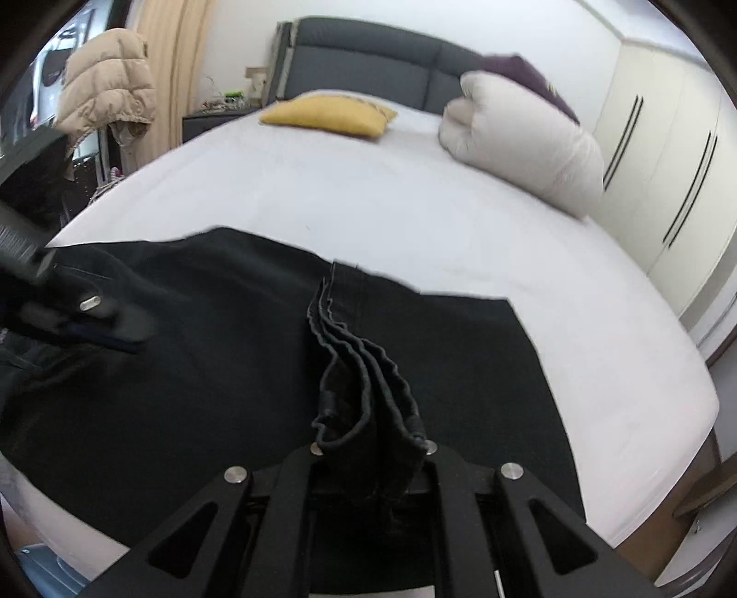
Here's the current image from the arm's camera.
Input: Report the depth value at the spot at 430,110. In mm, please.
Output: 1519 mm
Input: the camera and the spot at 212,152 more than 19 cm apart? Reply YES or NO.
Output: YES
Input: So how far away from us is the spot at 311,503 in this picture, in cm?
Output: 6.3 cm
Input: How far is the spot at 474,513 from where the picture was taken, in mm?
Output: 52 mm
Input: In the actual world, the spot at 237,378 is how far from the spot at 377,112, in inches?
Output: 39.8 in
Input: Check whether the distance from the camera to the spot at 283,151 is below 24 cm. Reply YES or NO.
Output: NO
